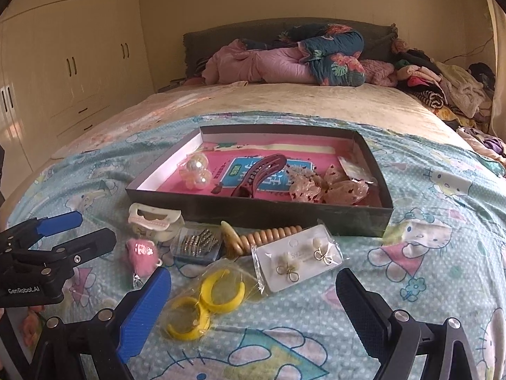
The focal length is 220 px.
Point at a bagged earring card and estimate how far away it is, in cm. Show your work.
Location: (285, 262)
Edge pixels: (289, 235), (305, 280)
Apparent size = √((305 − 289)² + (280 − 235)²) = 48 px
Real size ≈ 3.9 cm
Depth = focal length × real size / apparent size = 220 × 3.9 / 48 = 17.9 cm
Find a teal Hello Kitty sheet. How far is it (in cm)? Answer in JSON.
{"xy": [283, 365], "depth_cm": 12.0}
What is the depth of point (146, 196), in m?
0.23
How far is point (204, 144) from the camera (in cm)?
40.7
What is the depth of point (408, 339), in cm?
5.0
